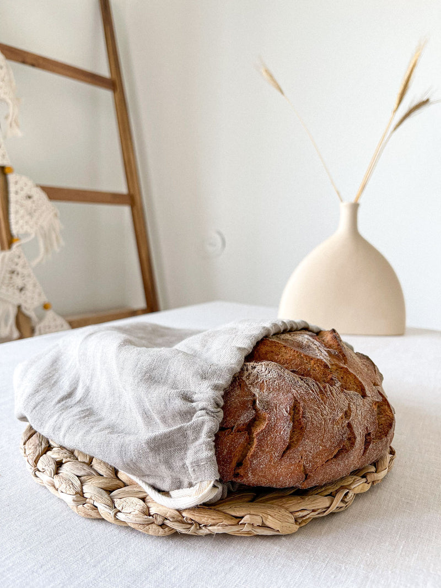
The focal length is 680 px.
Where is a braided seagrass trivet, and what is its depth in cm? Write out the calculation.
Position in the image: (209, 519)
Opposite edges: (32, 475), (379, 481)
Size in the image = sqrt((379 - 32)**2 + (481 - 475)**2) = 347 px
Real size ~ 27.4 cm
Distance from the camera = focal length * real size / size in the image = 680 * 27.4 / 347 = 53.7 cm
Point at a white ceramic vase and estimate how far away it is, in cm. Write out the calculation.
Position in the image: (345, 284)
Opposite edges: (309, 254), (403, 332)
Size in the image = sqrt((403 - 309)**2 + (332 - 254)**2) = 122 px
Real size ~ 19.1 cm
Distance from the camera = focal length * real size / size in the image = 680 * 19.1 / 122 = 106.5 cm
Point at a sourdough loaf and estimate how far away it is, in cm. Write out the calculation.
Position in the image: (301, 413)
Opposite edges: (217, 449), (381, 379)
Size in the image = sqrt((381 - 217)**2 + (449 - 379)**2) = 178 px
Real size ~ 14.4 cm
Distance from the camera = focal length * real size / size in the image = 680 * 14.4 / 178 = 55.0 cm
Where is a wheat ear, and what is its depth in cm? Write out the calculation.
Position in the image: (390, 120)
Opposite edges: (356, 201), (421, 45)
Size in the image = sqrt((421 - 356)**2 + (201 - 45)**2) = 169 px
Real size ~ 24.7 cm
Distance from the camera = focal length * real size / size in the image = 680 * 24.7 / 169 = 99.4 cm
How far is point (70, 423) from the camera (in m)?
0.57
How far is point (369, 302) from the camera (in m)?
1.05
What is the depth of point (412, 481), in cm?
58.3
